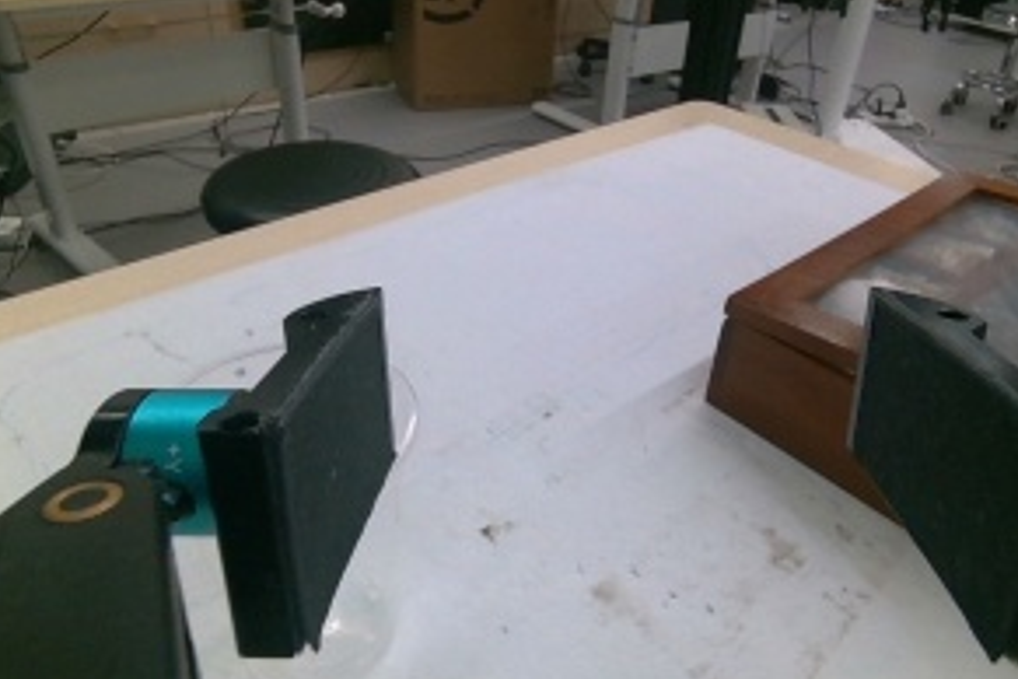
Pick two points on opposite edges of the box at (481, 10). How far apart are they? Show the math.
Physical size ≈ 54.2 cm
Endpoints: (393, 10), (554, 10)
Size in pixels = 554 - 393 = 161 px
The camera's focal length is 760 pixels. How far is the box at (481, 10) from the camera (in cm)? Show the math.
Distance from the camera = focal length · physical size / size in pixels = 760 · 54.2 / 161 = 255.9 cm
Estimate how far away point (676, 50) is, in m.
2.478
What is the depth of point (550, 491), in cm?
31.9
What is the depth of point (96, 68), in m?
1.578
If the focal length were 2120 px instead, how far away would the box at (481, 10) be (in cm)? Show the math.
Distance from the camera = focal length · physical size / size in pixels = 2120 · 54.2 / 161 = 713.7 cm
